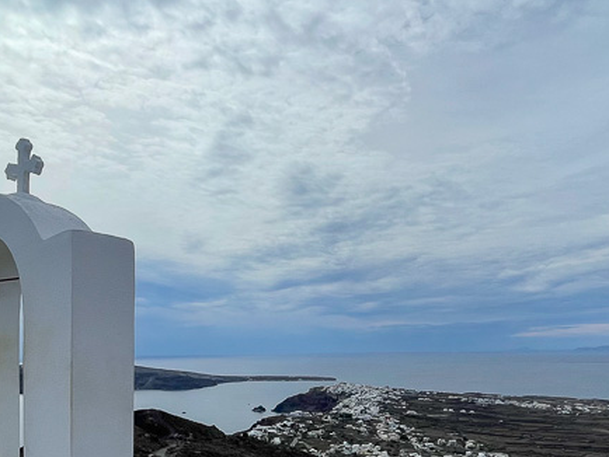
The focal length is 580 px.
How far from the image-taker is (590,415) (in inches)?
1890

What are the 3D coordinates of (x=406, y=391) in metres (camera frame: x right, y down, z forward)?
(13.84, 22.70, 74.47)

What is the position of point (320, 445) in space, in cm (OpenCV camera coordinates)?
(95, 1245, 3083)

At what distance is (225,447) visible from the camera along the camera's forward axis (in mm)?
21975

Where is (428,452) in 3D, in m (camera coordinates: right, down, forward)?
(7.25, 13.22, 31.34)

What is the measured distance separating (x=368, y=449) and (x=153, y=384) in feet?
110

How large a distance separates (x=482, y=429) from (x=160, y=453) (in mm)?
29957

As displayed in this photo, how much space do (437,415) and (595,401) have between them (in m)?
22.5

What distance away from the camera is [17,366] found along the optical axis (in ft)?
18.0

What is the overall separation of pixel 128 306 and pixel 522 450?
34.8 meters

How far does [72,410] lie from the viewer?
382cm

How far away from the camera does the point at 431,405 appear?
188ft

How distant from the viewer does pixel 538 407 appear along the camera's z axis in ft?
180

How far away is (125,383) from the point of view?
410 cm

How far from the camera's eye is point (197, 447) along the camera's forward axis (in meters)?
20.7

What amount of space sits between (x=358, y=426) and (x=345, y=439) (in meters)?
5.82

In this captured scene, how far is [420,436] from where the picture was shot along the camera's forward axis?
37310mm
